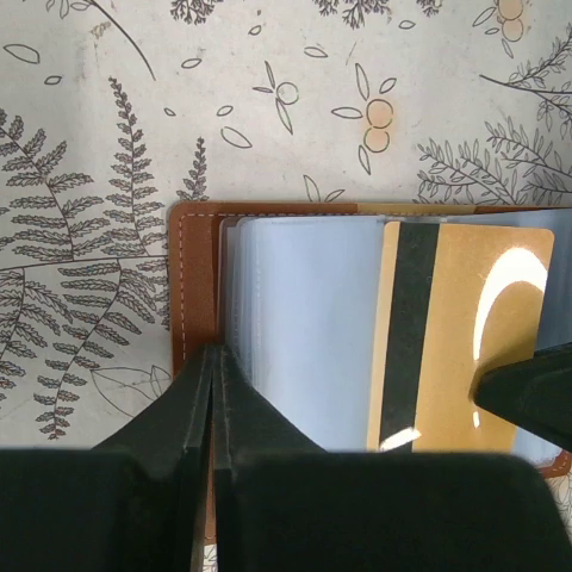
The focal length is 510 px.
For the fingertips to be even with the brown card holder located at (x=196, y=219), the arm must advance 2.8 centimetres.
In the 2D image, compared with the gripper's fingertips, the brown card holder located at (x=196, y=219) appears higher.
